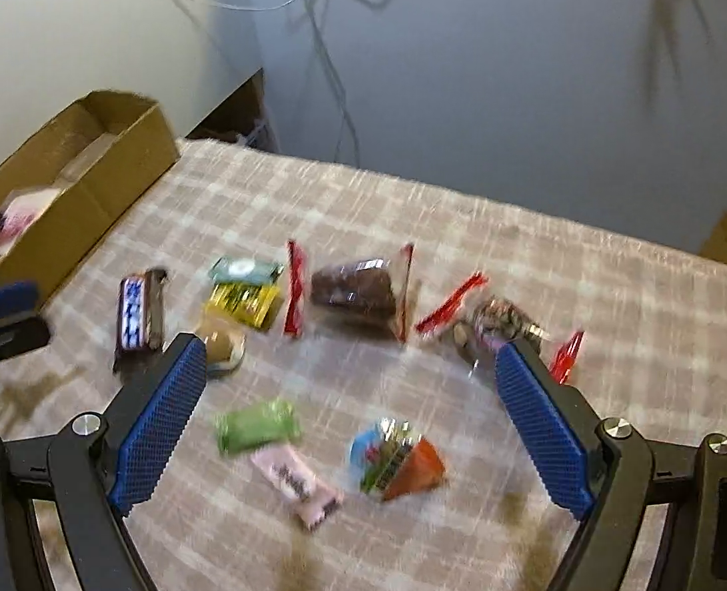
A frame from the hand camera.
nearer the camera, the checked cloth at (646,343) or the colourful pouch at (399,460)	the colourful pouch
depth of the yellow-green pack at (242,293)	24.9 cm
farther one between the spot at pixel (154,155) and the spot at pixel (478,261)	the spot at pixel (154,155)
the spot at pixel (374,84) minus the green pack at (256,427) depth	45.2 cm
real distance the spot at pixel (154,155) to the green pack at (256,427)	25.9 cm
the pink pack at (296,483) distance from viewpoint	19.0 cm
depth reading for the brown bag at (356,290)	21.7 cm
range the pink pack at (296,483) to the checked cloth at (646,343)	21.4 cm
